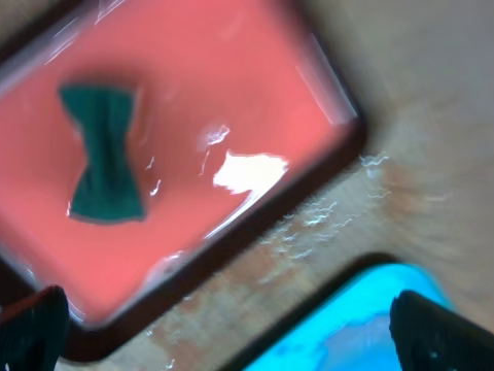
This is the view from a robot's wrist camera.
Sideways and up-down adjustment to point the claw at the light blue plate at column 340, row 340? 10.1 cm to the right; 18.9 cm down.
